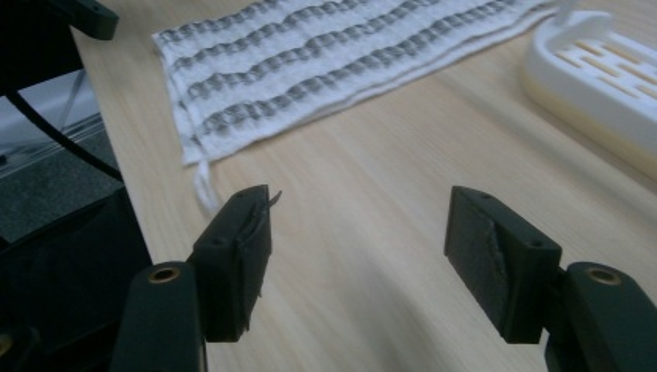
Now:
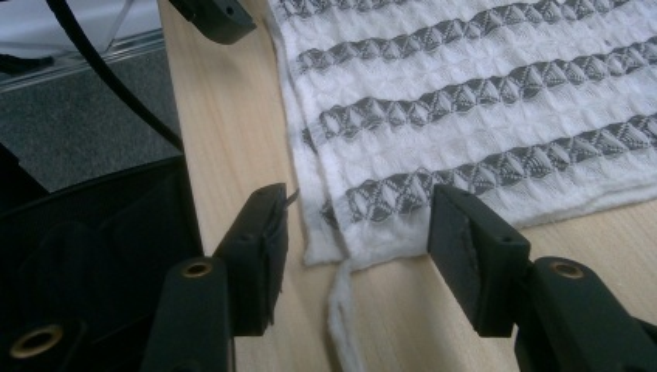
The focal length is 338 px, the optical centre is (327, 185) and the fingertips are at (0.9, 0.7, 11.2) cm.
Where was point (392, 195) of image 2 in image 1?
[229, 117]
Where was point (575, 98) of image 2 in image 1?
[341, 49]
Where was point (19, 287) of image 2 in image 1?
out of view
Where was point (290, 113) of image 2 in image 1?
[171, 95]
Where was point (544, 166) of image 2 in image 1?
[319, 85]
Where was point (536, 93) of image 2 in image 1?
[319, 51]
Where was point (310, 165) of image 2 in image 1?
[183, 116]
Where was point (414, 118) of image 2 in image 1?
[245, 79]
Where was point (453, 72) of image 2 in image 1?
[270, 51]
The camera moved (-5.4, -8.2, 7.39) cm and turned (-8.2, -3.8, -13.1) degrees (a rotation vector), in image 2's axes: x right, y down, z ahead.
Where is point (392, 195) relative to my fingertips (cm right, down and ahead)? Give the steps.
In image 1: (229, 117)
Lens distortion: small
With the camera's turn undone = (229, 117) rotated by (8.2, 3.8, 13.1) degrees = (273, 48)
Disparity in y = 48 − 195 = -147 px
Pixels from centre = 48 − 185 = -137 px
Depth = (focal length × move down − pixels from centre × move ahead) ÷ disparity = (338 × (-8.2) − (-137) × 7.39) ÷ (-147) = (-2771.6 − (-1012.43)) ÷ (-147) = -1759.17 ÷ (-147) = 12.0 cm
Right of the camera = (x − centre x) × depth ÷ focal length = (392 − 327) × 12.0 ÷ 338 = 2.3 cm
Down from the camera = (y − centre y) × depth ÷ focal length = (195 − 185) × 12.0 ÷ 338 = 0.4 cm
From the fingertips = (right, down, depth) − fingertips = (2.3, 0.4, 12.0) − (0.9, 0.7, 11.2) = (1.4, -0.3, 0.8) cm
Between the fingers? maybe
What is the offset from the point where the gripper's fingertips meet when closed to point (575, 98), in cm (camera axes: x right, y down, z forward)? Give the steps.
In image 1: (341, 49)
Lens distortion: small
With the camera's turn undone = (341, 49) rotated by (8.2, 3.8, 13.1) degrees = (404, -2)
Disparity in x = 404 − 575 = -171 px
Pixels from centre = 404 − 327 = 77 px
Depth = (focal length × move right − pixels from centre × move ahead) ÷ disparity = (338 × (-5.4) − 77 × 7.39) ÷ (-171) = (-1825.2 − 569.03) ÷ (-171) = -2394.23 ÷ (-171) = 14.0 cm
Right of the camera ≈ 10.4 cm
Down from the camera ≈ -3.7 cm
From the fingertips = (right, down, depth) − fingertips = (10.4, -3.7, 14.0) − (0.9, 0.7, 11.2) = (9.5, -4.4, 2.8) cm
Between the fingers? no
